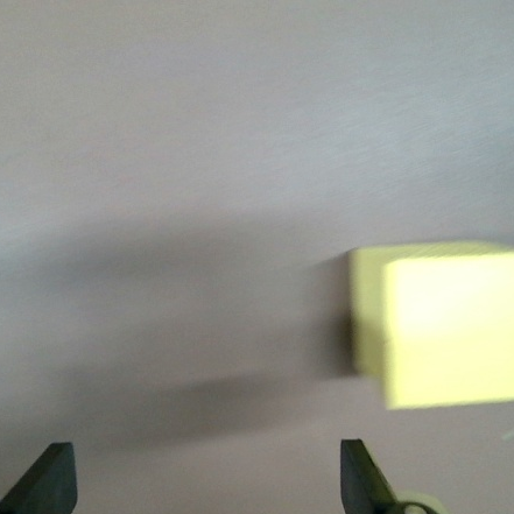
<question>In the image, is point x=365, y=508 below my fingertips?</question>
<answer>Yes.</answer>
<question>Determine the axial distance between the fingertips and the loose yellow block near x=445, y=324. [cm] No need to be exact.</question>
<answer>2cm from the fingertips.</answer>
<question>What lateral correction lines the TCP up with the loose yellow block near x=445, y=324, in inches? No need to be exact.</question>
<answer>Something like 4in to the right.</answer>
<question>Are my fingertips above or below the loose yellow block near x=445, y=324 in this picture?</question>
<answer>The fingertips appear below the loose yellow block near x=445, y=324 in the picture.</answer>
